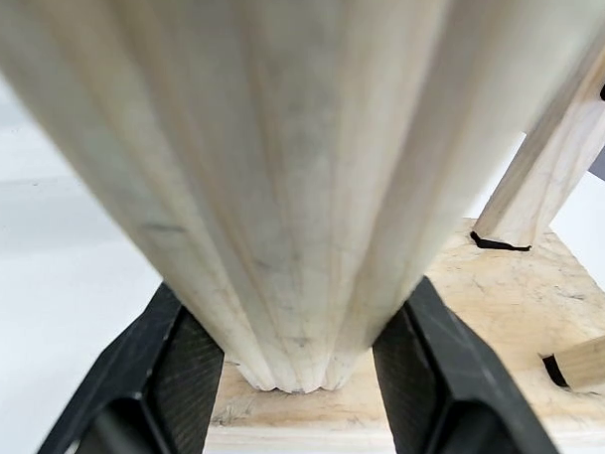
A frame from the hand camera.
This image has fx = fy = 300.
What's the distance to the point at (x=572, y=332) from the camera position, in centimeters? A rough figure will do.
14cm
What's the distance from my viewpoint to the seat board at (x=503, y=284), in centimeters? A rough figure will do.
18cm
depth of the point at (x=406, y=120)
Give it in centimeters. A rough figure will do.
4cm
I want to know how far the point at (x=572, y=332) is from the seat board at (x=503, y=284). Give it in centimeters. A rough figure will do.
4cm
